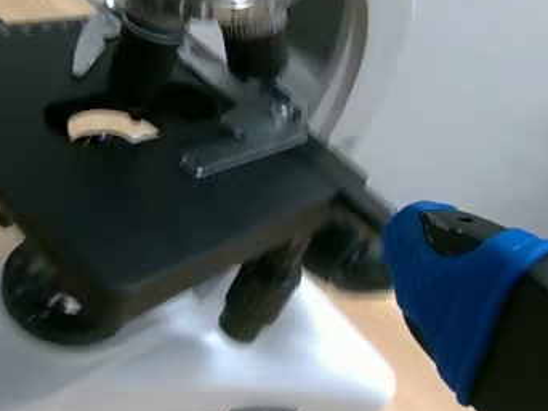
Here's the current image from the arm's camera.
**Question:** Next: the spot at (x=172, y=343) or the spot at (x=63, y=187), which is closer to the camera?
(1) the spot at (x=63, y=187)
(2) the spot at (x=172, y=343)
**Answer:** 1

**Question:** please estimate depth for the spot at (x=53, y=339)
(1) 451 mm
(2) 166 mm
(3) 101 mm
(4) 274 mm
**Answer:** 4

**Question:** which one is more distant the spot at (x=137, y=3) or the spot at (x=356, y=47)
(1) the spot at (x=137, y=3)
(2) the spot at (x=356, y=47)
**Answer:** 2

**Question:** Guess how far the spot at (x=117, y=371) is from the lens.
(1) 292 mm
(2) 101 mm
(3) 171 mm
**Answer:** 1

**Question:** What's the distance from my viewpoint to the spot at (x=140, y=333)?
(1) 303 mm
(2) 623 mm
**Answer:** 1

